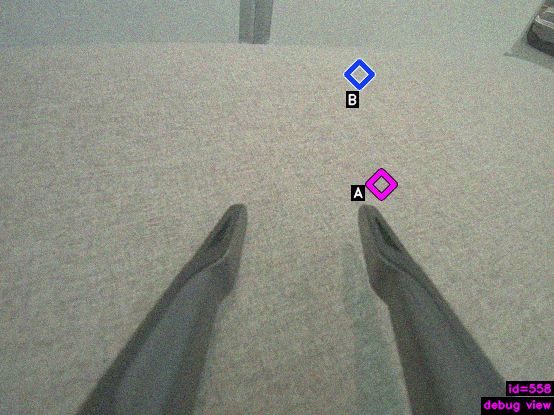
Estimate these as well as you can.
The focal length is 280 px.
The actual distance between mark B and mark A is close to 5.1 inches.
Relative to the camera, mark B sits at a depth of 8.7 inches.
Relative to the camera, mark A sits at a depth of 5.3 inches.
